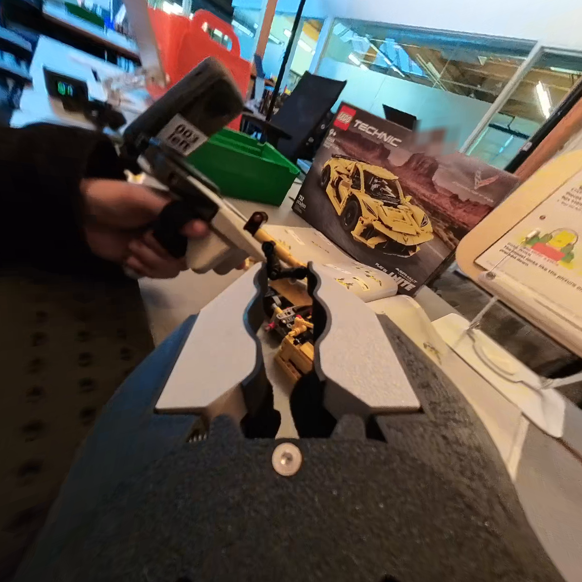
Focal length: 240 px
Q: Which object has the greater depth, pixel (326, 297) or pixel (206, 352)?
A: Pixel (326, 297).
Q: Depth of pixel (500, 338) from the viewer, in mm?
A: 2379 mm.
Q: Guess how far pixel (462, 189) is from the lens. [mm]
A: 428 mm.
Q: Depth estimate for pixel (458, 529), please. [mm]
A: 41 mm.
